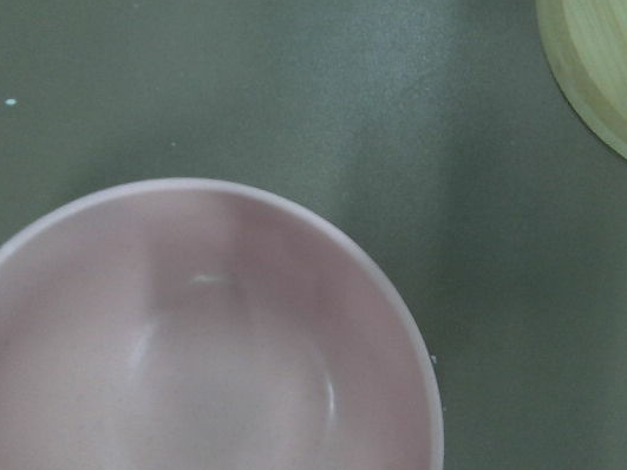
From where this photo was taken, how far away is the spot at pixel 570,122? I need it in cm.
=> 20.8
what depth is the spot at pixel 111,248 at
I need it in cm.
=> 16.1
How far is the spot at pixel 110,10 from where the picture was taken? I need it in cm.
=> 21.3
